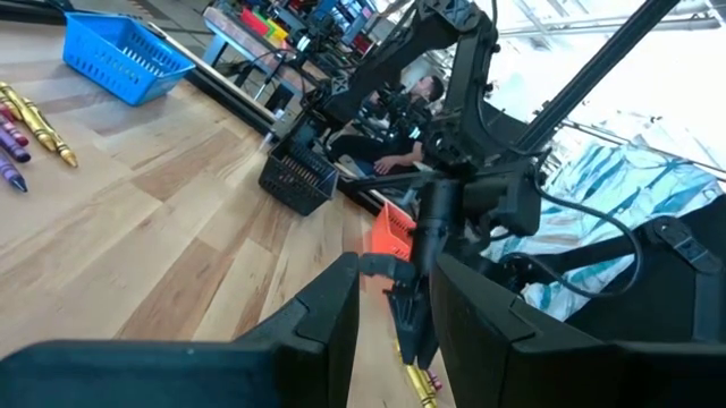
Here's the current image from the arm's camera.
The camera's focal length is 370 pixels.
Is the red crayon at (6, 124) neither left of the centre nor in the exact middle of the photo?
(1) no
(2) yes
(1) no
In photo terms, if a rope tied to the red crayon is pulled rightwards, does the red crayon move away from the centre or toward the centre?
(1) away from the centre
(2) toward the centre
(2) toward the centre
